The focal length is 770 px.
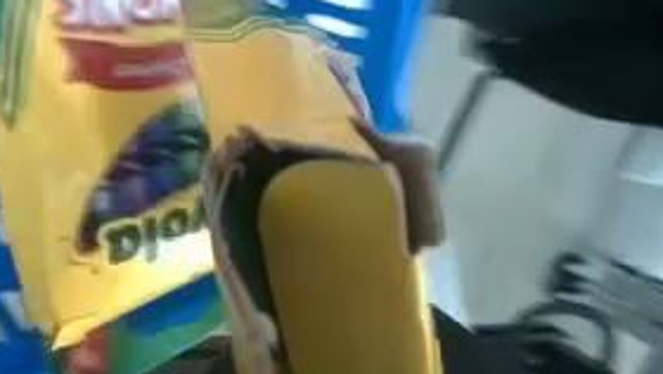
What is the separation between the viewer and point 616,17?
61.0 cm

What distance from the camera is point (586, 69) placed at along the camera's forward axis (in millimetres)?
609

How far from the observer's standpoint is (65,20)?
0.131m

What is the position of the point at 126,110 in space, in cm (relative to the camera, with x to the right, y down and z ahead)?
(-3.8, -1.4, 14.0)

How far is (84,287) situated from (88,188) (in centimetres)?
1.9

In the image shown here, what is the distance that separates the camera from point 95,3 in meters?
0.134

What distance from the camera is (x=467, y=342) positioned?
0.086 meters

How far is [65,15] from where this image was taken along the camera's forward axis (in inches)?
5.14

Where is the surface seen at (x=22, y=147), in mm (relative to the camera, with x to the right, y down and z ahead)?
(-55, -7, 131)

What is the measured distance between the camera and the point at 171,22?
0.144 m

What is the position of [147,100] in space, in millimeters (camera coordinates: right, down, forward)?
(-35, -16, 142)

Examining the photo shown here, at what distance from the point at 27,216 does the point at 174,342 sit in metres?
0.041

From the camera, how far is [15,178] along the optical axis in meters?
0.134

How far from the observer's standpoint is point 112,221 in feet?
0.460
